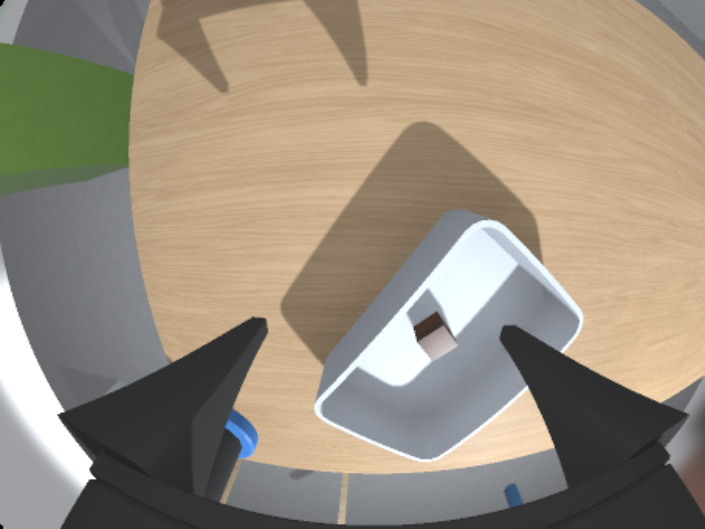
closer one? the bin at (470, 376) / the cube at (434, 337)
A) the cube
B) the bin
A) the cube
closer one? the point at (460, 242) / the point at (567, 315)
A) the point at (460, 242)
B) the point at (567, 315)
A) the point at (460, 242)
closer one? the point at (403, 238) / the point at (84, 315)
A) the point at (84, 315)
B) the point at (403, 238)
B) the point at (403, 238)
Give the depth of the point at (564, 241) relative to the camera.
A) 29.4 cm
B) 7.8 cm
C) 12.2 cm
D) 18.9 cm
D) 18.9 cm
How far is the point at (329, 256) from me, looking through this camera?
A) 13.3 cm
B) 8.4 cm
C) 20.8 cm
C) 20.8 cm
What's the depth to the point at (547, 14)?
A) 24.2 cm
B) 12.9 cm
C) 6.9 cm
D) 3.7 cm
B) 12.9 cm
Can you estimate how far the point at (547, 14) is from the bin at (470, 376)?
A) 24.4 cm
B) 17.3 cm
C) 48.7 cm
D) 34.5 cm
D) 34.5 cm
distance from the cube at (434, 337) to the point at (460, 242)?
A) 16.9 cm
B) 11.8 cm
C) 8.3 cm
C) 8.3 cm
